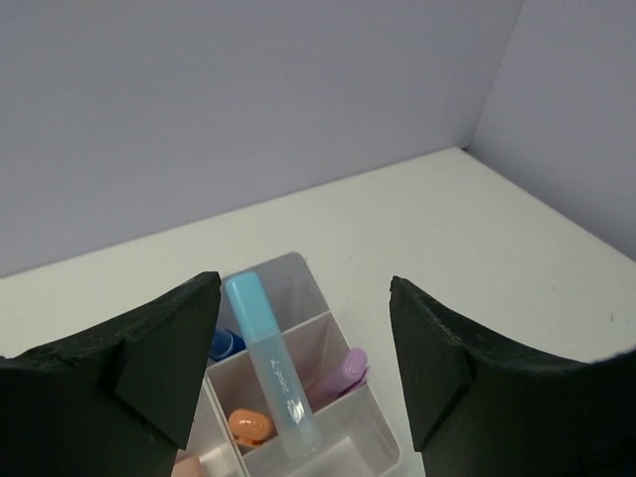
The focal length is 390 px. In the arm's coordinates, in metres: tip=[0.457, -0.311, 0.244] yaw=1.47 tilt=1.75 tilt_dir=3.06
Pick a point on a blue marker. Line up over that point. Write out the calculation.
Blue marker: pixel (276, 375)
Going straight down, the gripper lands at: (288, 426)
Error right in the image ≈ -0.009 m
Error up in the image ≈ 0.024 m
Image right, in the arm's axes = (cos(yaw), sin(yaw)) = (cos(1.47), sin(1.47)) = (0.101, 0.995)
Image up, in the arm's axes = (-sin(yaw), cos(yaw)) = (-0.995, 0.101)
Move = error right × image right + error up × image up = -0.009 × (0.101, 0.995) + 0.024 × (-0.995, 0.101) = (-0.025, -0.007) m
New position = tip + move = (0.457, -0.311) + (-0.025, -0.007) = (0.432, -0.318) m
Length of the move = √((-0.025)² + (-0.007)²) = 0.026 m
Already lined up (within 0.02 m)? 0.026 ≥ 0.02, so no
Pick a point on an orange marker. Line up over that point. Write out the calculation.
Orange marker: pixel (250, 426)
Going straight down, the gripper lands at: (288, 426)
Error right in the image ≈ -0.021 m
Error up in the image ≈ -0.005 m
Image right, in the arm's axes = (cos(yaw), sin(yaw)) = (cos(1.47), sin(1.47)) = (0.101, 0.995)
Image up, in the arm's axes = (-sin(yaw), cos(yaw)) = (-0.995, 0.101)
Move = error right × image right + error up × image up = -0.021 × (0.101, 0.995) + (-0.005) × (-0.995, 0.101) = (0.003, -0.021) m
New position = tip + move = (0.457, -0.311) + (0.003, -0.021) = (0.460, -0.332) m
Length of the move = √(0.003² + (-0.021)²) = 0.021 m
Already lined up (within 0.02 m)? 0.021 ≥ 0.02, so no
